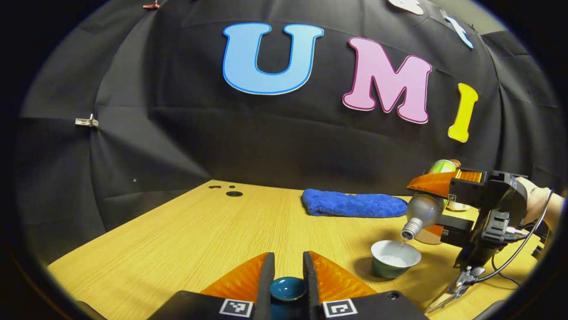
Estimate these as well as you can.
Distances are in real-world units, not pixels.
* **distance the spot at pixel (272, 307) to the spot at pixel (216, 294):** 3.4 centimetres
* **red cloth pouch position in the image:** no red cloth pouch in view
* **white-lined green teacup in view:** true
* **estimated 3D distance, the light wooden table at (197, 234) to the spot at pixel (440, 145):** 90.2 centimetres
